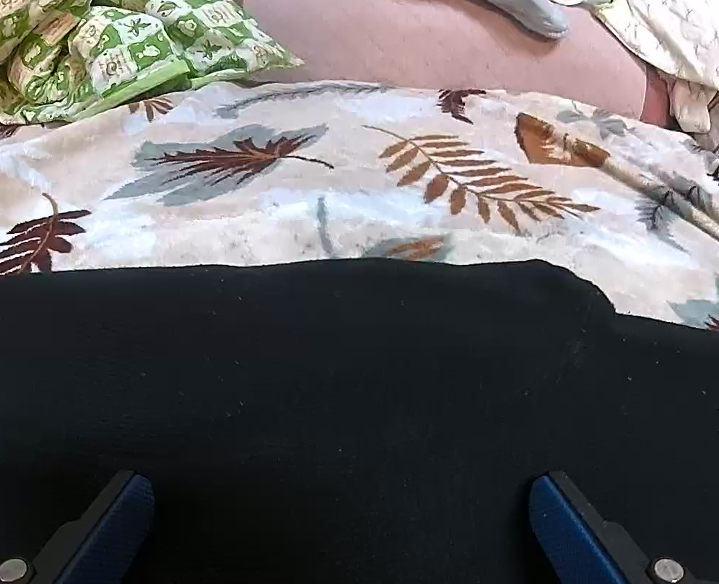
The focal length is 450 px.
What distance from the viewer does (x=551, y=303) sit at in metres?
0.159

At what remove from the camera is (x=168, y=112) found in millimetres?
363

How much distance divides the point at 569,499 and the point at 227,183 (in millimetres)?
249

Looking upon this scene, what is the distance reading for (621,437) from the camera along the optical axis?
0.388ft

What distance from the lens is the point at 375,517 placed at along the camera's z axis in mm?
99

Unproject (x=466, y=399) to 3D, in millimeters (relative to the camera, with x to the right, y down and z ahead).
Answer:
(32, 31, 126)

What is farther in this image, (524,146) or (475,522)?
(524,146)

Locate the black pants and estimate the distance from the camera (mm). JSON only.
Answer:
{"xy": [350, 420], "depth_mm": 119}

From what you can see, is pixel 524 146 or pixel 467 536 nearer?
pixel 467 536

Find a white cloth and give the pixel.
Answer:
(696, 39)

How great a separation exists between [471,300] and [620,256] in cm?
15.3

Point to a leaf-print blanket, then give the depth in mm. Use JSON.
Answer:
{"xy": [291, 190], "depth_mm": 254}

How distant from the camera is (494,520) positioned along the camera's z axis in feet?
0.326

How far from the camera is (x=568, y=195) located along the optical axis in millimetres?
308

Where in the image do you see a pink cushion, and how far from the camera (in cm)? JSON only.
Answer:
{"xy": [436, 39], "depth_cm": 53.9}

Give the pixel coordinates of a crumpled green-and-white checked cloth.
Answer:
(39, 2)

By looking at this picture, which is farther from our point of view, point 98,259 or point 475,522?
point 98,259

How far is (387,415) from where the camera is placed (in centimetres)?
12.1

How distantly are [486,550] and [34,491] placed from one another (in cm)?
12.5

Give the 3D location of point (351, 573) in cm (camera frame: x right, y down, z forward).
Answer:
(-0.1, 6.5, 8.8)

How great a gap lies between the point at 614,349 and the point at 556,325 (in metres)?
0.025

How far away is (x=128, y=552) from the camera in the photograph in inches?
3.11
